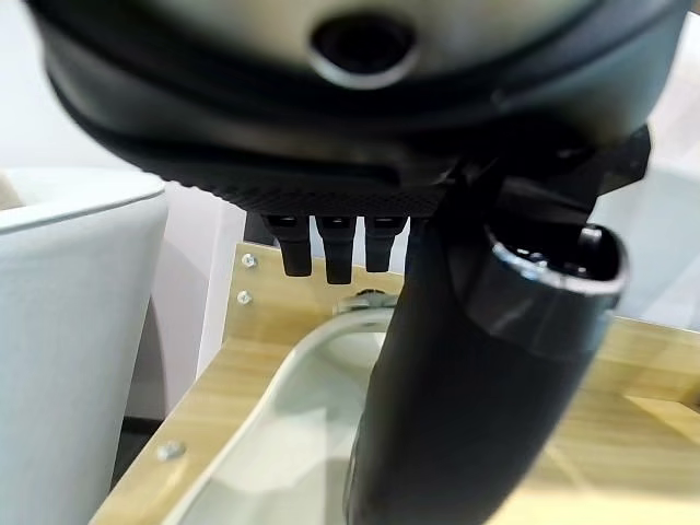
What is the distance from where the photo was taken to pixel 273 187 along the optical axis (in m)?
0.07

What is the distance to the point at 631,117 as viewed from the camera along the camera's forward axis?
1.98 inches

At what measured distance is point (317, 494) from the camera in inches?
4.76

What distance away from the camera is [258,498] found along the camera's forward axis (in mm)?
116

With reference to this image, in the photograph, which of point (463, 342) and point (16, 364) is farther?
point (16, 364)

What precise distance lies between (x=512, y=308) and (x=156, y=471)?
0.15 m

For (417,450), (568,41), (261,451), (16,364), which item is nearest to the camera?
(568,41)

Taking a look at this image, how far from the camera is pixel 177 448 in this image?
14.1cm

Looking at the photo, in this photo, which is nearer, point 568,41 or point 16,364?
point 568,41

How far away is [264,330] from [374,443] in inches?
9.11

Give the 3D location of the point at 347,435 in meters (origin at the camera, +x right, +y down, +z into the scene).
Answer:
(-0.008, 0.069, 0.142)

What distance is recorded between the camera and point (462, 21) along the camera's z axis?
0.04 m

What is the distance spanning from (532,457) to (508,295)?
3.5 cm

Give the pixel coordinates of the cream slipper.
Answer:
(295,427)

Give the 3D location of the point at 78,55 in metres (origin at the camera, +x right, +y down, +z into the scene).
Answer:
(-0.037, -0.029, 0.042)

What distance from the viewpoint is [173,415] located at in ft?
0.53

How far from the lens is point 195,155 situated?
56mm

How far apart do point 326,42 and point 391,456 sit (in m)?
0.07
